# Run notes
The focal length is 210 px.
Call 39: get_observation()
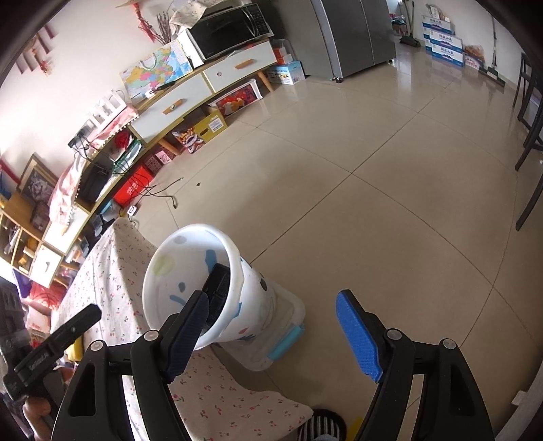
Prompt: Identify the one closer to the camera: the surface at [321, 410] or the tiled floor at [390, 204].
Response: surface at [321, 410]

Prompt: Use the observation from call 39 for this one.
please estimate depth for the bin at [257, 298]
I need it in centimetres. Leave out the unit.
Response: 30.8

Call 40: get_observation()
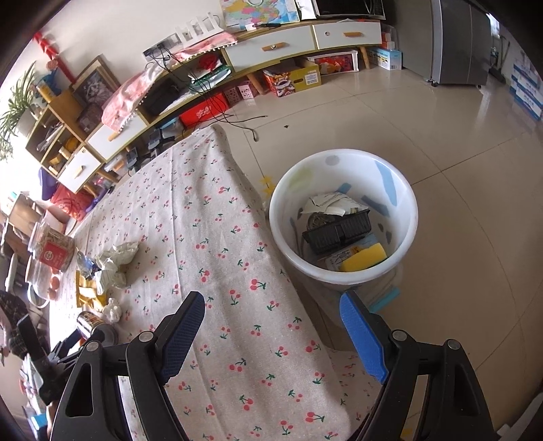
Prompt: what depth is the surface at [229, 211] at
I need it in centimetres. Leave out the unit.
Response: 27.0

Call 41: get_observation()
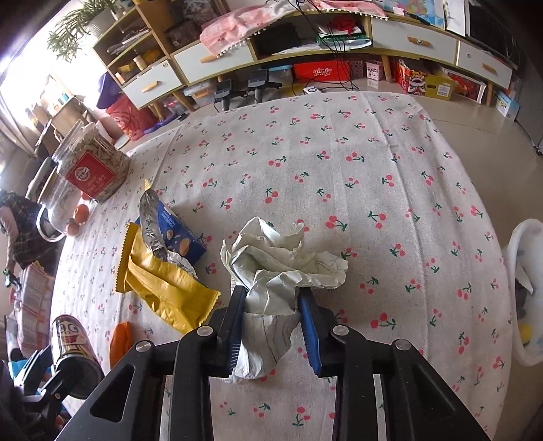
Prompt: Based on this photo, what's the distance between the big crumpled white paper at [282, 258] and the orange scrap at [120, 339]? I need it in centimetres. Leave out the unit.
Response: 18.8

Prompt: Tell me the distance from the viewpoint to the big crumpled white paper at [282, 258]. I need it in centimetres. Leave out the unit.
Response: 12.2

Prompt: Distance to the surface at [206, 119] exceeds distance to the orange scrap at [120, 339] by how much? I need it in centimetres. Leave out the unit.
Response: 13.4

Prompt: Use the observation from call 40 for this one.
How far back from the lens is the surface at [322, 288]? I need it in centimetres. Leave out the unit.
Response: 37.8

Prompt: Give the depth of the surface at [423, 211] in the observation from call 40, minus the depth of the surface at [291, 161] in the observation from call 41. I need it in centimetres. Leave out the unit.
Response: 29.6

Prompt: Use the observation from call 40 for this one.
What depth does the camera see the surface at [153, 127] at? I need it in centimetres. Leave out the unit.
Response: 94.3

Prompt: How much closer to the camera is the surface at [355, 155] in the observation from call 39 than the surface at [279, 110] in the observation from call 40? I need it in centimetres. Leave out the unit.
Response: 20.4

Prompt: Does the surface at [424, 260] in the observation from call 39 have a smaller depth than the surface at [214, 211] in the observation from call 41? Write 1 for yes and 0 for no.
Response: 0

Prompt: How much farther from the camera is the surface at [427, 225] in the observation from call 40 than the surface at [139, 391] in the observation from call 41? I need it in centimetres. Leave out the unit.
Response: 43.6

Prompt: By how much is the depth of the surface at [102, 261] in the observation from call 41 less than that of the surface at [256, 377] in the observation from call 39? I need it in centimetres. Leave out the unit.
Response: 21.9

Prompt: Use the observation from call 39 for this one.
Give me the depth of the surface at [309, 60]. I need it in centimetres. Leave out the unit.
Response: 98.2

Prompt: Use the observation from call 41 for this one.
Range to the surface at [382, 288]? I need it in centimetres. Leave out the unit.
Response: 13.4

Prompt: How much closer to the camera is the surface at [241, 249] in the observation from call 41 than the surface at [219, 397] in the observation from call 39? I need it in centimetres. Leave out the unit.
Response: 13.7

